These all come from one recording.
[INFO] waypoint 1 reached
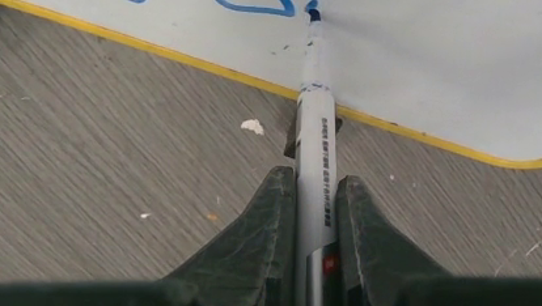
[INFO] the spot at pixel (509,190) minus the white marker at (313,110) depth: 0.119 m
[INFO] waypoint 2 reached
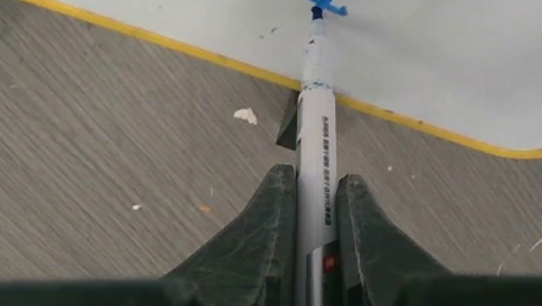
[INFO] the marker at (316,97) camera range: 0.148 m
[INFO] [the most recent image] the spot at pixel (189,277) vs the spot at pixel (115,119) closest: The spot at pixel (189,277)
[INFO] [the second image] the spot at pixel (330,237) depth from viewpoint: 0.118 m
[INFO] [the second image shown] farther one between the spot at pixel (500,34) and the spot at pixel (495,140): The spot at pixel (495,140)
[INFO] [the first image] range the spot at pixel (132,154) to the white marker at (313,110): 0.128 m
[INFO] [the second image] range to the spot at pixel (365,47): 0.181 m
